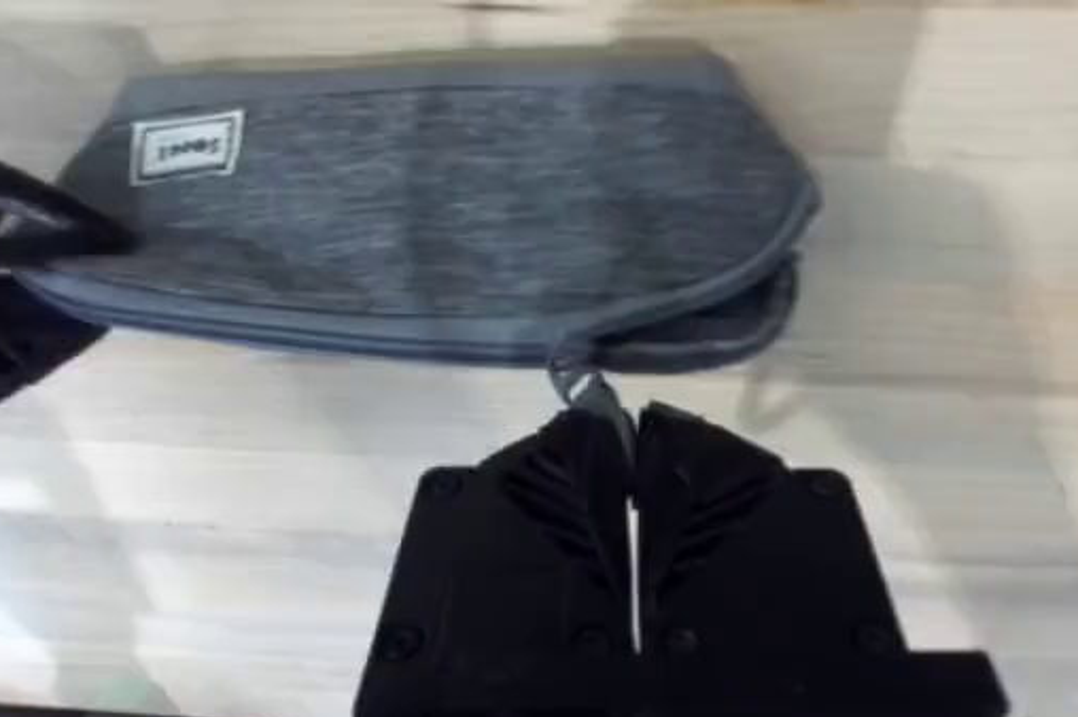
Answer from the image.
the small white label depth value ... 23cm
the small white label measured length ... 3cm
